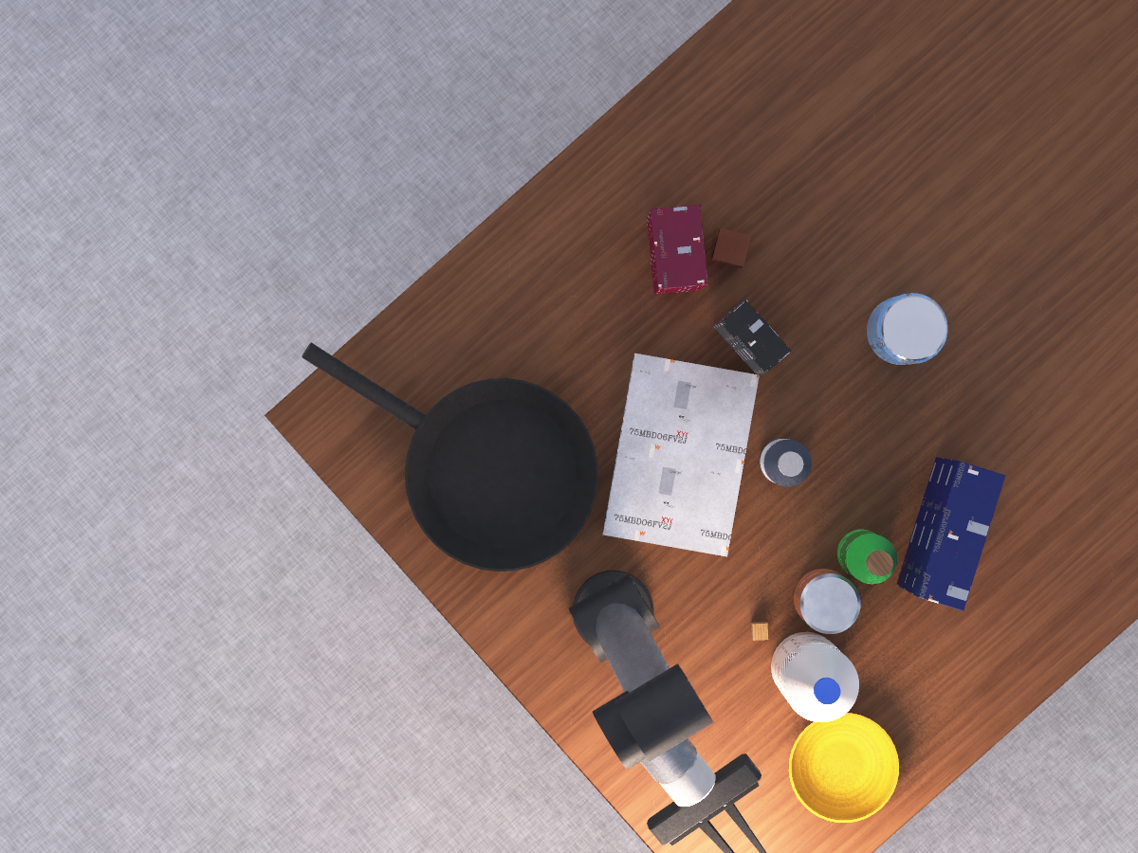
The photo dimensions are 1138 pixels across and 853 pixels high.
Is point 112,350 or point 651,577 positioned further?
point 112,350

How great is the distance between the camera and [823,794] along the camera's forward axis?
3.721 metres

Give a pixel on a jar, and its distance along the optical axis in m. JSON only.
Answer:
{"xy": [907, 329], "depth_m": 3.574}

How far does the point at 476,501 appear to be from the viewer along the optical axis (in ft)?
12.212

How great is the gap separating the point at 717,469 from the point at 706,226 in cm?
30.6

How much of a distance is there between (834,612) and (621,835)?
896 millimetres

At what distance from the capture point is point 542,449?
3.722 metres

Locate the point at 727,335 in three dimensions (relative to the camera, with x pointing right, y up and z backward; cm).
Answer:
(19.2, 11.1, -360.2)

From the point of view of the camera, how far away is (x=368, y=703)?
14.403 feet

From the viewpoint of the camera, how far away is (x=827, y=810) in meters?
3.707

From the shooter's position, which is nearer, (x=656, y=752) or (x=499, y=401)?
(x=656, y=752)

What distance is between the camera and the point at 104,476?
438.7 centimetres

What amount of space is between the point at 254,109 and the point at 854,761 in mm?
1375

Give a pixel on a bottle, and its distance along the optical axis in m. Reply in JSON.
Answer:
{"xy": [867, 556], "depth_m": 3.521}

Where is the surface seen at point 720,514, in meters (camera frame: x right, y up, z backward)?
(0.188, -0.109, -3.704)

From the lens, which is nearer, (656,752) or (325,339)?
(656,752)

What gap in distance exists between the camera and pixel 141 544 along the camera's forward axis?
4.388 meters

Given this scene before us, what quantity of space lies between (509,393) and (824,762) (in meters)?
0.607

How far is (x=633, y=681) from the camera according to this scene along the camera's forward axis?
3362 mm
